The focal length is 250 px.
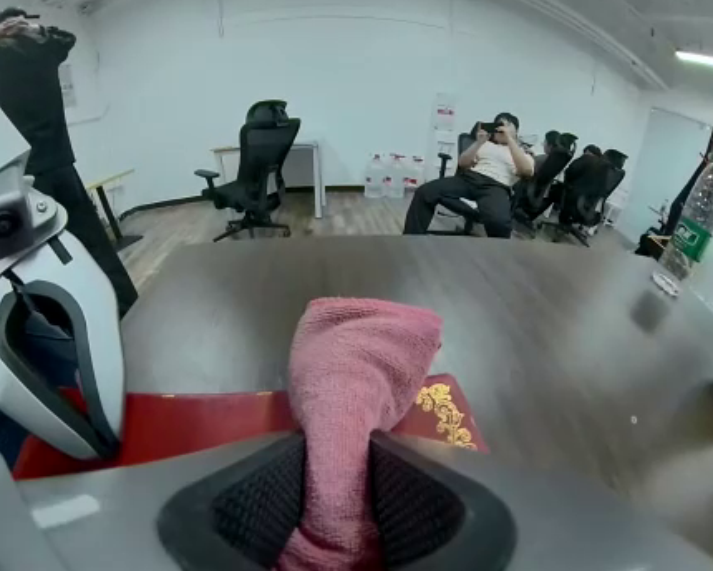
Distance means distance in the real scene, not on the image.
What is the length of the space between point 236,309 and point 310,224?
7.045 feet

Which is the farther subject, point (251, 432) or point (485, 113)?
point (485, 113)

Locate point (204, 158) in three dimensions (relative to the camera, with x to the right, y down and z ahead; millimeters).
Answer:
(-1817, -1595, 2616)

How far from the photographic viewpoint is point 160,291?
0.26 meters

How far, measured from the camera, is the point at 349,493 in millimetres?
77

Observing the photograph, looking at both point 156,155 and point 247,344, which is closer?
point 247,344

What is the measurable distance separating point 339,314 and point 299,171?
9.618 feet

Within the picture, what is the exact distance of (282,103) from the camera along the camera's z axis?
4.540 ft

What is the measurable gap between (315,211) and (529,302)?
237.0cm

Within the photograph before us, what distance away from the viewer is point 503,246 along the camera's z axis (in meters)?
0.40

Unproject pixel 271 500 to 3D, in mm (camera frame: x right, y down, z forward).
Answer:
(-28, 71, 63)

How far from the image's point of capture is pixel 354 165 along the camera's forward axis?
9.611ft

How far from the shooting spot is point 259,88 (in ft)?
7.64

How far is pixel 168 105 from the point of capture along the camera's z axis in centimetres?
220.0

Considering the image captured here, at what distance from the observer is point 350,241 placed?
1.226 ft

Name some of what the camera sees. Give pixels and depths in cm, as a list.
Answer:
- pink cloth [350,364]: 10.4 cm

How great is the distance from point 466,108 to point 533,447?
11.832 feet

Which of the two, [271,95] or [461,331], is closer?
[461,331]
